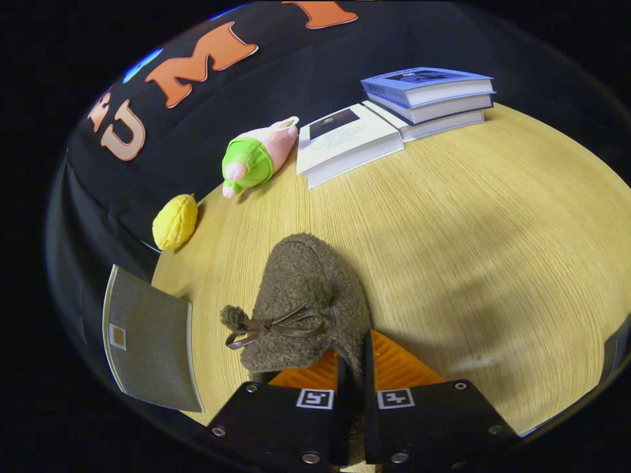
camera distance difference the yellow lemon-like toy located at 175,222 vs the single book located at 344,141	20 centimeters.
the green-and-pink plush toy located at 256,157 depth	37 centimeters.
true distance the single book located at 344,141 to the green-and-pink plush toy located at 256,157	17 centimeters.
